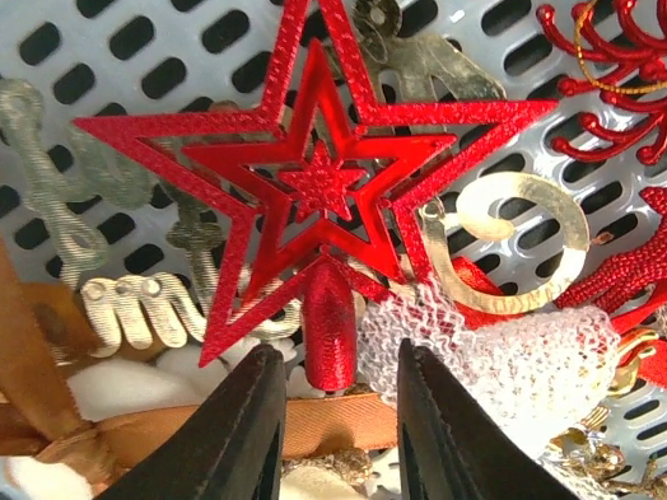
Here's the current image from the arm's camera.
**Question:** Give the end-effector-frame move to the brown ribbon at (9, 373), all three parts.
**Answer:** 6.7 centimetres left, 0.3 centimetres down and 0.1 centimetres forward from the fingertips.

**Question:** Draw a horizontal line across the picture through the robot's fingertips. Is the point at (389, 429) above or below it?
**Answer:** The point at (389, 429) appears below the robot's fingertips in the picture.

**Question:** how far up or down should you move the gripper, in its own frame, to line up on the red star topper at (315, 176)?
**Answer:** Nudge it 3.2 centimetres up.

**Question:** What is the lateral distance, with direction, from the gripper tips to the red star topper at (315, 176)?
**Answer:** Maybe 0.6 centimetres left.

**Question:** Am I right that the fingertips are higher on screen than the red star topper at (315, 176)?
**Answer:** No.

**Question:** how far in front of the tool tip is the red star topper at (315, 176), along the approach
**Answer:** The red star topper at (315, 176) is 1.9 centimetres ahead.

